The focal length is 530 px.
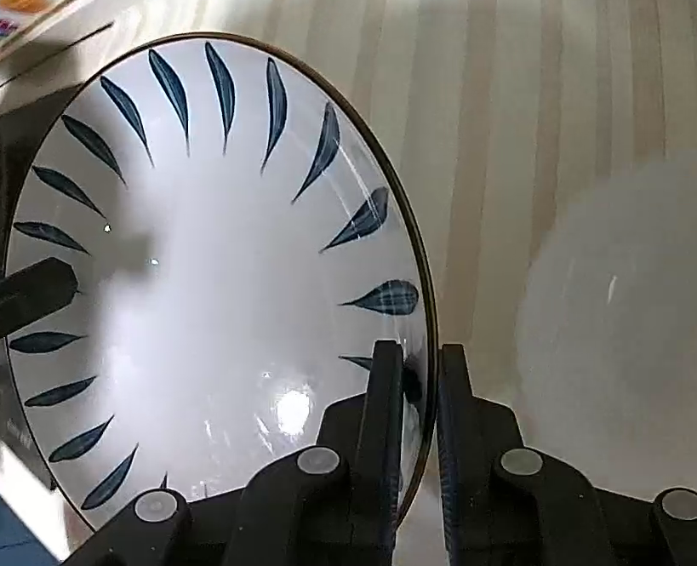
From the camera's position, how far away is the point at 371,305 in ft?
0.47

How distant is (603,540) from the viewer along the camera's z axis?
0.185 feet

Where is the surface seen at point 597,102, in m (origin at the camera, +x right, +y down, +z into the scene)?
(0.109, -0.078, 0.198)

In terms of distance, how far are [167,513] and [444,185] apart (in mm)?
199

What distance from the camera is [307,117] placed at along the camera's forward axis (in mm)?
143

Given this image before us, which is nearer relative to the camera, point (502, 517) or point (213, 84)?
point (502, 517)

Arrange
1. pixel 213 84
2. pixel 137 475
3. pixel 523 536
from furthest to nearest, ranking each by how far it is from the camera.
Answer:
pixel 137 475 > pixel 213 84 > pixel 523 536

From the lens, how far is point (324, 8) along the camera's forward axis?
0.919 ft

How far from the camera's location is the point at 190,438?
180mm

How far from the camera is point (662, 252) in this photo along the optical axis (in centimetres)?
18.3

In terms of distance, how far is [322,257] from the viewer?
152 millimetres

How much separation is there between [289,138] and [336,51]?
0.15 metres

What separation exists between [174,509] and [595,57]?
0.23 m

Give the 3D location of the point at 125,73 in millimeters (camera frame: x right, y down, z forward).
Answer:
(-81, -71, 161)

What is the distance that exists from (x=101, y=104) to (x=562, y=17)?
20.6cm

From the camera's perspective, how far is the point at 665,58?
0.592ft

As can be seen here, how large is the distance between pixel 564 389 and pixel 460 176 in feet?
0.35

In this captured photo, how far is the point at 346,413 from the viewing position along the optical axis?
0.10m

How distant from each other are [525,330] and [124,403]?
17.1 centimetres

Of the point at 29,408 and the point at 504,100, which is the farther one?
the point at 504,100

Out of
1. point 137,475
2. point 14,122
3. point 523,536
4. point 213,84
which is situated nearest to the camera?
point 523,536

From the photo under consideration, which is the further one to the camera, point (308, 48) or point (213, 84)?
point (308, 48)

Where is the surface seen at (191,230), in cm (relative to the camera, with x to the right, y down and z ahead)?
(-5.5, -1.7, 17.5)
